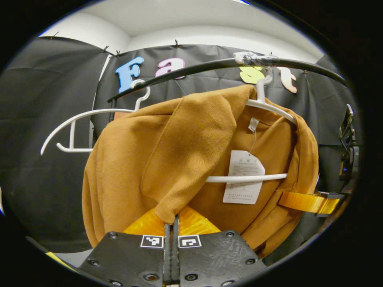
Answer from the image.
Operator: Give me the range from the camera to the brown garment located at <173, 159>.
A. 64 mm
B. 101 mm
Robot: B
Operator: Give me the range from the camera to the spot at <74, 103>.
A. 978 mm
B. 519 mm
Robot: B
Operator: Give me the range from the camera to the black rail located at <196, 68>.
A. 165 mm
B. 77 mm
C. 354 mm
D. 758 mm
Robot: A
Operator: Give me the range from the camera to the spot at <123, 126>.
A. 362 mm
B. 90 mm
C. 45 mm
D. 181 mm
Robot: B
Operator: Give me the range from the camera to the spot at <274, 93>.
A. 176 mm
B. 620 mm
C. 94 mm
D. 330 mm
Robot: B
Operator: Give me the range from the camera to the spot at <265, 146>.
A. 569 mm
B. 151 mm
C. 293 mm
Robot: B
